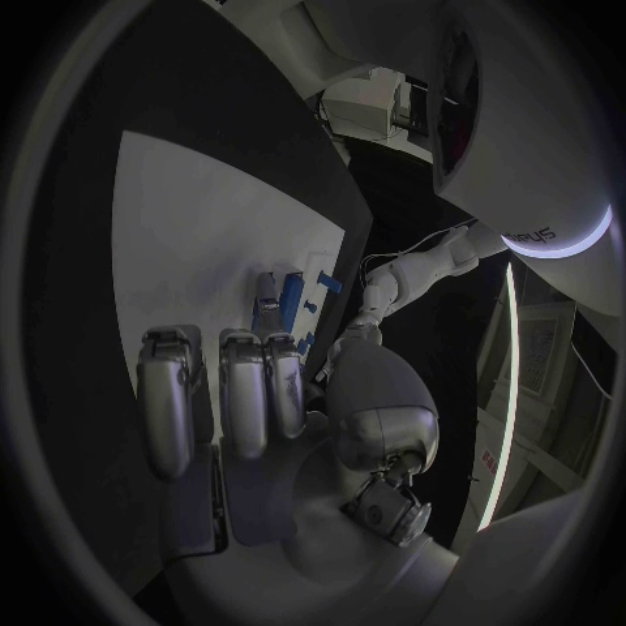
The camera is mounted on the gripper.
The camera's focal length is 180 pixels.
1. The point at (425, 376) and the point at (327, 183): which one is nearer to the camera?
Of the point at (425, 376) and the point at (327, 183), the lower depth value goes to the point at (327, 183).
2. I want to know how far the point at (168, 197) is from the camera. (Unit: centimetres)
In this image, the depth of the point at (168, 197) is roughly 7.0 centimeters.
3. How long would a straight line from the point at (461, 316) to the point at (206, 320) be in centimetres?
The Euclidean distance from the point at (461, 316) to the point at (206, 320) measures 139.5 centimeters.
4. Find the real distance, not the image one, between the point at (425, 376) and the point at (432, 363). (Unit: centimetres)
In the real scene, the point at (425, 376) and the point at (432, 363) are separated by 8.3 centimeters, point to point.
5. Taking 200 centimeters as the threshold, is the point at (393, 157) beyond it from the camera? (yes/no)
No.
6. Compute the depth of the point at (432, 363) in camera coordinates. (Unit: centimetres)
The z-distance from the camera to the point at (432, 363) is 98.8 centimeters.
